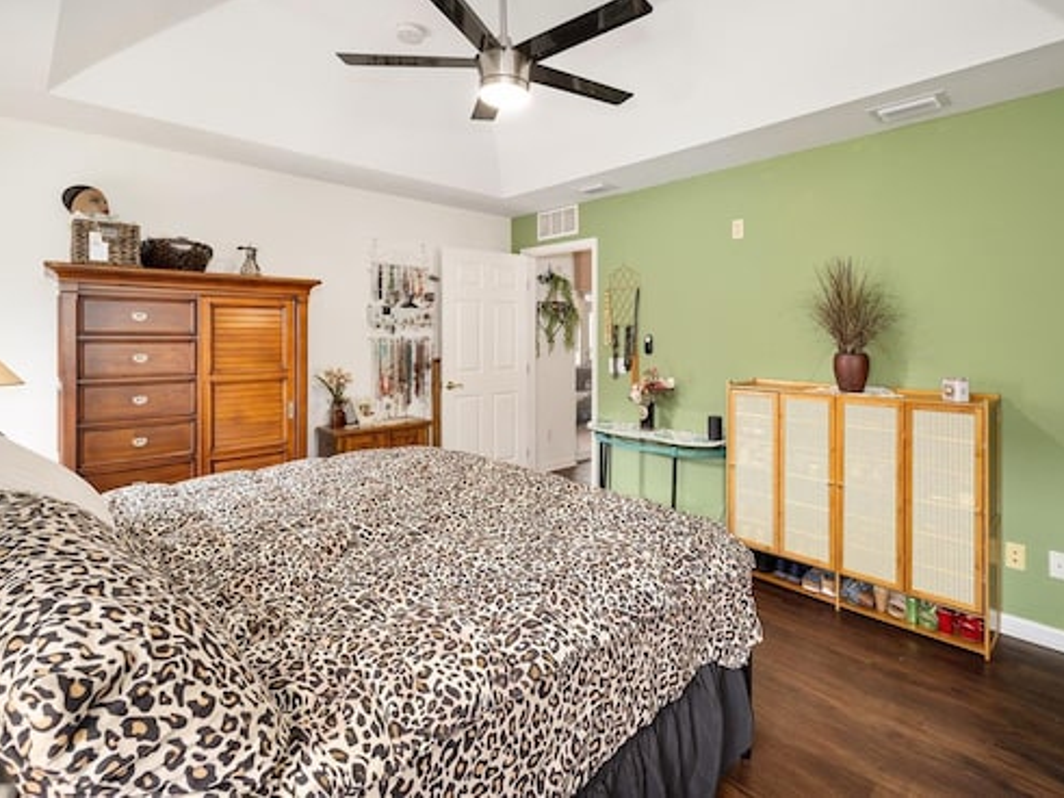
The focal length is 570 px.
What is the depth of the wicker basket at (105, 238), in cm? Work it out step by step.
Endpoints: (70, 241), (141, 241)
Actual span ≈ 37.1 cm
Span in the image = 141 - 70 = 71 px
Depth = focal length * actual span / span in the image = 570 * 37.1 / 71 = 297.8 cm
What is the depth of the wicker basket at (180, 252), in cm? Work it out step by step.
Endpoints: (139, 251), (213, 256)
Actual span ≈ 40.9 cm
Span in the image = sqrt((213 - 139)^2 + (256 - 251)^2) = 74 px
Depth = focal length * actual span / span in the image = 570 * 40.9 / 74 = 315.0 cm
